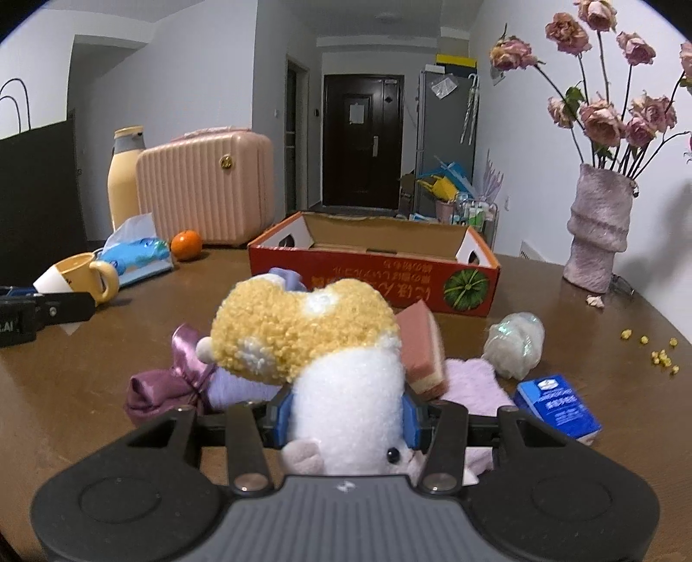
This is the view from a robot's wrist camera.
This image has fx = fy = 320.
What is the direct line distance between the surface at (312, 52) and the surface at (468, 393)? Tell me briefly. The straight-line distance between the surface at (312, 52) and the surface at (468, 393) is 15.7 ft.
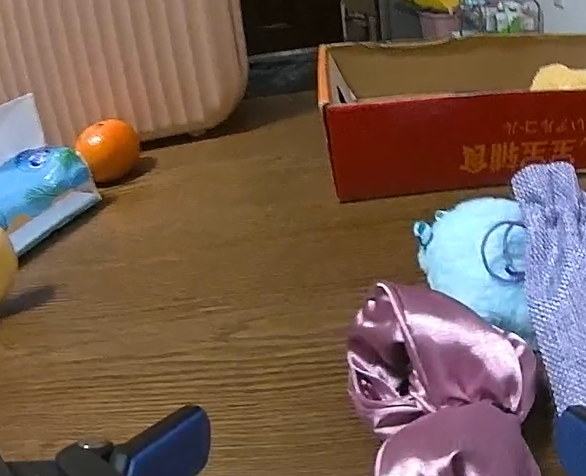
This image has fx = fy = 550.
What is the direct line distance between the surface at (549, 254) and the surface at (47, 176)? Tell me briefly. The straight-line distance between the surface at (549, 254) and the surface at (47, 176) is 1.2 ft.
